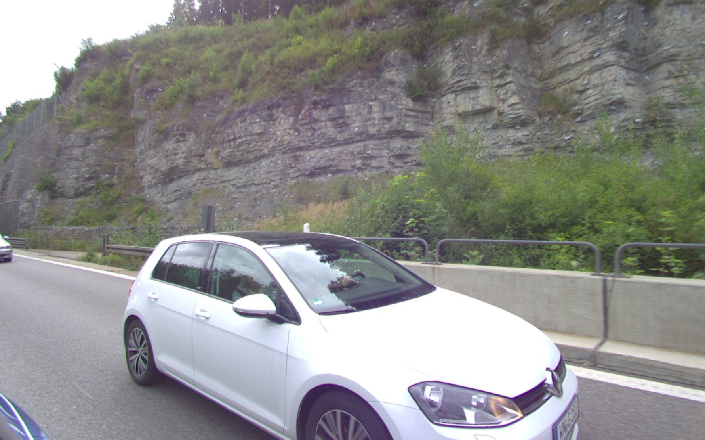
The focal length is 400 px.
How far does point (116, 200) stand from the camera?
36.9 metres

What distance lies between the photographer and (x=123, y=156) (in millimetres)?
39924

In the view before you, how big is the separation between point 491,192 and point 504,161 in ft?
3.08

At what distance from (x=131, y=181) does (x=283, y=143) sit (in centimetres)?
1808

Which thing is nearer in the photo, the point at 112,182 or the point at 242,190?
the point at 242,190

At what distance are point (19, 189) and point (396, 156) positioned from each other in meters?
37.1

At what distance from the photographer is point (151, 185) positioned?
37567 mm

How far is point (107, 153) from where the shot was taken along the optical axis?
39.4 meters

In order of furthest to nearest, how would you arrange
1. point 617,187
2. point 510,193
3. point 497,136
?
point 497,136, point 510,193, point 617,187

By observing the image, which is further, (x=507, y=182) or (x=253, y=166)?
(x=253, y=166)

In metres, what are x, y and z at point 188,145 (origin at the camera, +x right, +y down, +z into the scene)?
(-14.03, -6.23, 34.00)

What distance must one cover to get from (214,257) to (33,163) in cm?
4598

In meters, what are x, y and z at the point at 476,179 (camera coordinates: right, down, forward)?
(3.65, -1.16, 11.97)

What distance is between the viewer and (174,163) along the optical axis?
112 ft

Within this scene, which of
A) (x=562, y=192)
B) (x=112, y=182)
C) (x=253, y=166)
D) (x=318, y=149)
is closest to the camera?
(x=562, y=192)

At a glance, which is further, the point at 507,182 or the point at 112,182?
the point at 112,182

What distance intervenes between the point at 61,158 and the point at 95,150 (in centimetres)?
363

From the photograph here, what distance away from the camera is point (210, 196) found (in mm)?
31697

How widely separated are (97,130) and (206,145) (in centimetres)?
1554

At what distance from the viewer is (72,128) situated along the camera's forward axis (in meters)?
40.6

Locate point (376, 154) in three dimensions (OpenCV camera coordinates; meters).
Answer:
(1.69, -4.43, 28.19)

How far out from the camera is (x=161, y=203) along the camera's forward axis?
116 feet

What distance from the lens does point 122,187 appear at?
37.9m
